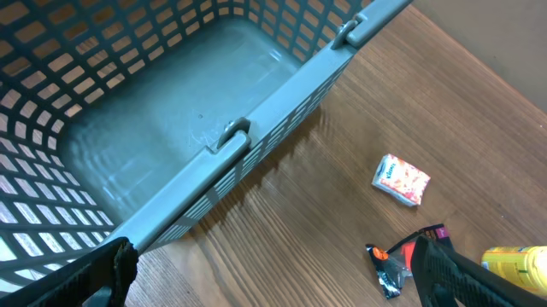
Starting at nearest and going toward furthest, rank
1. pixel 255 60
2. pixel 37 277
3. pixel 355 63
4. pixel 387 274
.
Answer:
pixel 37 277 < pixel 387 274 < pixel 255 60 < pixel 355 63

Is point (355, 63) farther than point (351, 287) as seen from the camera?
Yes

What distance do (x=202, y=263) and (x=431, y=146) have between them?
1.338ft

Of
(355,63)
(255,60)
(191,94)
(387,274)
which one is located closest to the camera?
(387,274)

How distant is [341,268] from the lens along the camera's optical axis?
38.9 centimetres

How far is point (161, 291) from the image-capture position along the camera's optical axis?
1.184ft

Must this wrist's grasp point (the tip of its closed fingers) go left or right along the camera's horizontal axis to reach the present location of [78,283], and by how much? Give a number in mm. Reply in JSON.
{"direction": "left", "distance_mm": 49}

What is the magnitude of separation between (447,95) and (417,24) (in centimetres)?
16.7

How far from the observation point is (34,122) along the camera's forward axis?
33.6 cm

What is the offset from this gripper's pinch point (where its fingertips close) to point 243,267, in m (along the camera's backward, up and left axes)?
(-0.283, -0.121, 0.041)

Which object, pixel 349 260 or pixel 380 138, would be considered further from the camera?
pixel 380 138

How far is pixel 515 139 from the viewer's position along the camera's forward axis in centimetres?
48.4

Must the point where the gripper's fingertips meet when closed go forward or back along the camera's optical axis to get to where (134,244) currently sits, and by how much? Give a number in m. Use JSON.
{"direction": "forward", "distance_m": 0.025}

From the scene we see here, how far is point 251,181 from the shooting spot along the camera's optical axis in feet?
1.378

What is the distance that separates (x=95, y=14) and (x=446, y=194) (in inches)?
21.57

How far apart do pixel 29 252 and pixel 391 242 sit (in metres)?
0.411

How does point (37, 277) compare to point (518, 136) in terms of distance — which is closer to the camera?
point (37, 277)

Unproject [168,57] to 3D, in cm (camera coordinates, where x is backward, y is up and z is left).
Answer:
(-43.5, 15.3, 16.6)

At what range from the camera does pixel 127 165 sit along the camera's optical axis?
386 mm

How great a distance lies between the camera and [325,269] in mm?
386

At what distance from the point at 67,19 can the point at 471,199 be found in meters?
0.603

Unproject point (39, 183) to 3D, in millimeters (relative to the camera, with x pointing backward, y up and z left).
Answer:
(-278, -30, 238)

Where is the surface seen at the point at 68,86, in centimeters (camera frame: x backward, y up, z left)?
(-35.3, 8.8, 26.4)

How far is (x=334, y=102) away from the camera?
18.88 inches

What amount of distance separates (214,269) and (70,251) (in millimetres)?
186

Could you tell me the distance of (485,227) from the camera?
42.6 centimetres

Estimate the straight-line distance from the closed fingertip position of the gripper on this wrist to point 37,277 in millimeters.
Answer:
177
